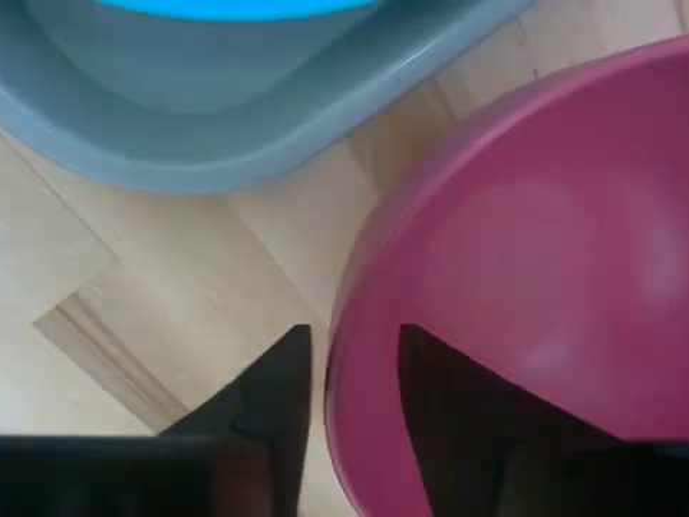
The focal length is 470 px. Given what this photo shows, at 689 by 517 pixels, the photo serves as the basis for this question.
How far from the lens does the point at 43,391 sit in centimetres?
17.6

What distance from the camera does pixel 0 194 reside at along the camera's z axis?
5.73 inches

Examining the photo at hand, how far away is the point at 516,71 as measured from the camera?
159mm

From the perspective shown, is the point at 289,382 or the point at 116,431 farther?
the point at 116,431

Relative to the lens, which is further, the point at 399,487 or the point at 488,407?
the point at 399,487

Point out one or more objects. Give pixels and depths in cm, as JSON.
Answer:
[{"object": "pink bowl", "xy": [567, 273], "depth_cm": 17.8}]

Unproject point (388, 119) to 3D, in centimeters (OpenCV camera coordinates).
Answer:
(1.4, -4.6, 15.8)

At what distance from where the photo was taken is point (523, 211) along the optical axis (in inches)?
6.53

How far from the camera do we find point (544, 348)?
0.18m

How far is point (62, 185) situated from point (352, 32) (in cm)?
10.6

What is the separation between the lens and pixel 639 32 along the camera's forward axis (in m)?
0.16

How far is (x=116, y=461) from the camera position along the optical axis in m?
0.03

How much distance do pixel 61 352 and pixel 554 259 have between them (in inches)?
7.45

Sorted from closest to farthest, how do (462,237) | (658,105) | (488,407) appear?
1. (488,407)
2. (658,105)
3. (462,237)

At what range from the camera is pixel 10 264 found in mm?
155

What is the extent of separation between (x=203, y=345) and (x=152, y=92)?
9.4cm

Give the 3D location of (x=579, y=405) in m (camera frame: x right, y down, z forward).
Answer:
(0.086, 0.054, 0.178)

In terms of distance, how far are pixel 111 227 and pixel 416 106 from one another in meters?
0.11
